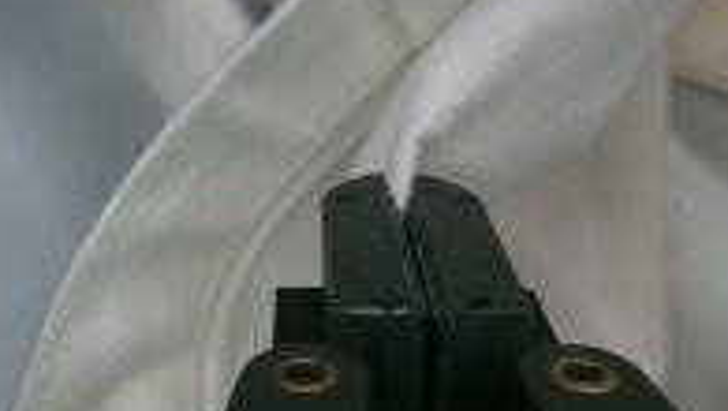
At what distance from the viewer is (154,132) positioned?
17.9 centimetres

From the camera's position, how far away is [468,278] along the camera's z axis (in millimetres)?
83

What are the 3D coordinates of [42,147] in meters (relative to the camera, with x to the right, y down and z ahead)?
(-0.070, -0.013, 0.172)

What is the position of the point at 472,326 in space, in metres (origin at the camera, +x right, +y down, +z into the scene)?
(0.010, 0.011, 0.077)

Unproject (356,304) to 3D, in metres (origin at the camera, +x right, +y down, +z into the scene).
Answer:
(-0.001, 0.010, 0.079)

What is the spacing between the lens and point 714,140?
0.199 metres

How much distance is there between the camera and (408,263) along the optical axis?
0.289 feet

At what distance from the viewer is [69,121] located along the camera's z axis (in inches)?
6.93

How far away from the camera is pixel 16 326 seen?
0.156 m

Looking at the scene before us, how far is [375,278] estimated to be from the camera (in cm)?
8.3

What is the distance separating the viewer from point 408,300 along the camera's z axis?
8.0 cm

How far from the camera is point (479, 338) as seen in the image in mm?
78
